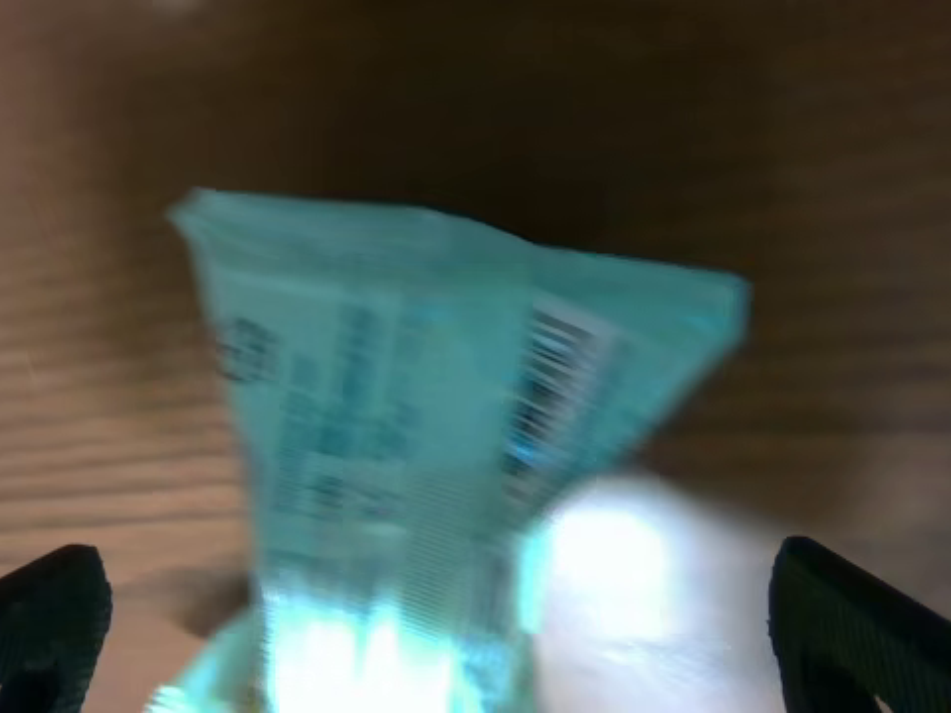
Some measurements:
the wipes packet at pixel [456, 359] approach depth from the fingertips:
1.2cm
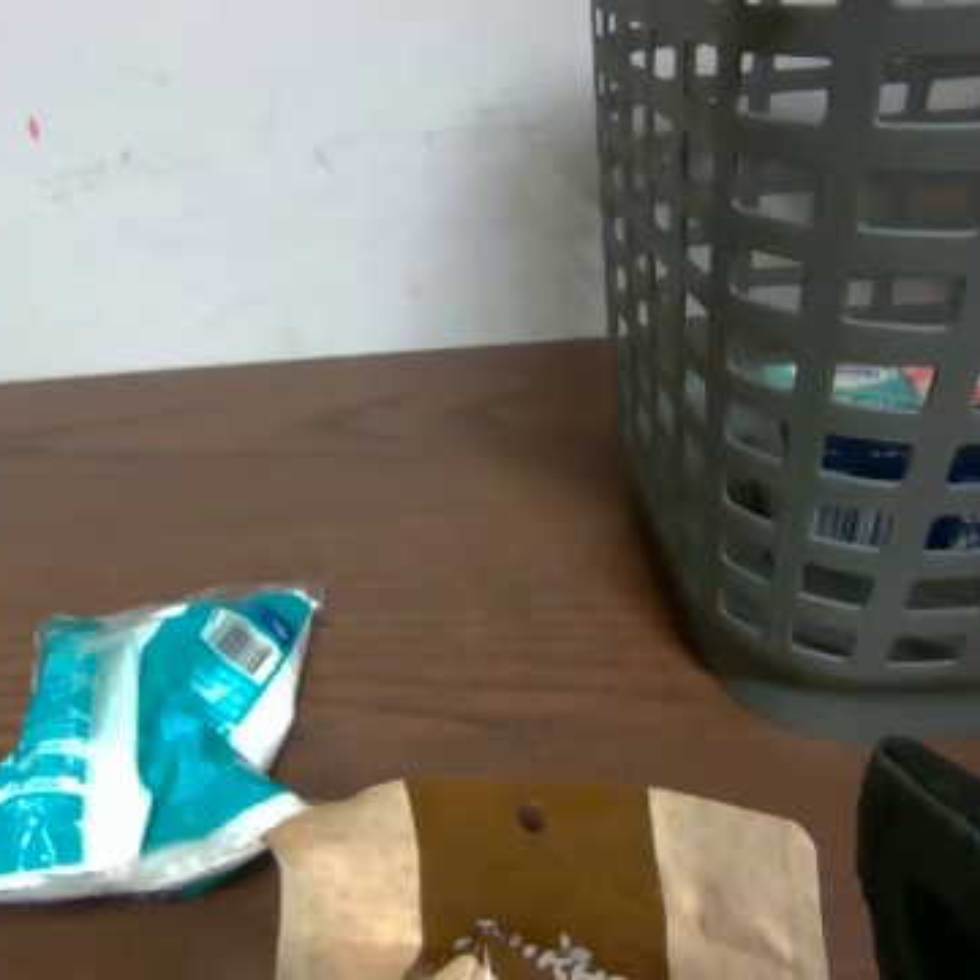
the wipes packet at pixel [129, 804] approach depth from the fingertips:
12.1cm
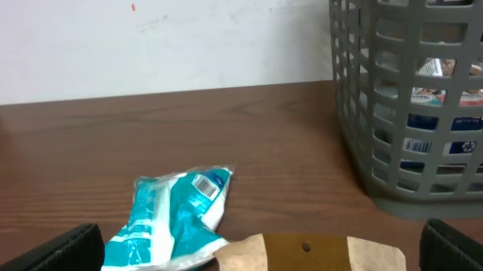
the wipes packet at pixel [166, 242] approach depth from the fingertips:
12.1cm
